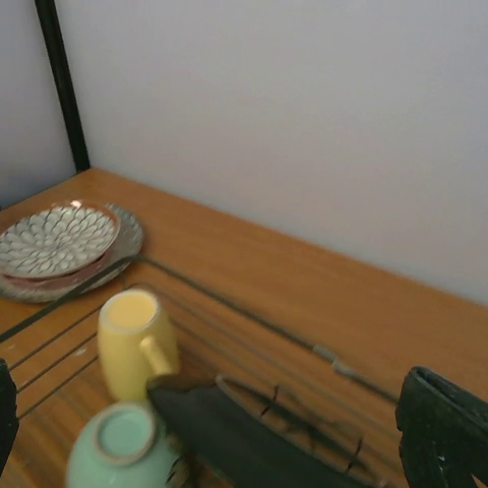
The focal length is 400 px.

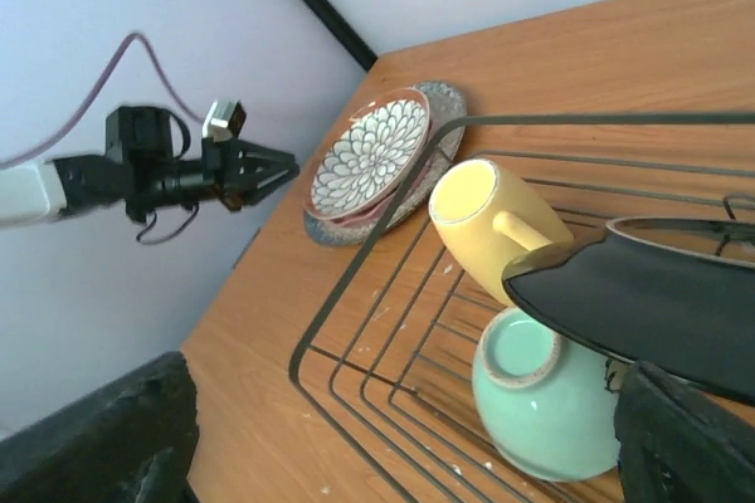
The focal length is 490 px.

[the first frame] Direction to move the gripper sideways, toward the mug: left.
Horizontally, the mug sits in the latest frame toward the right.
